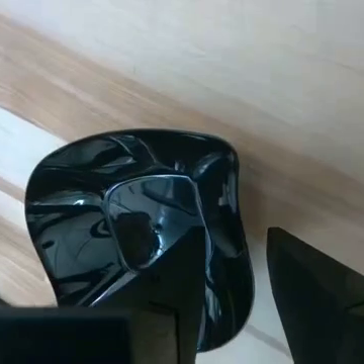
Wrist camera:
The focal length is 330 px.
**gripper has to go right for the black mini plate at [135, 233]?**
no

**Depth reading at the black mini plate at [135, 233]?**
approx. 112 mm

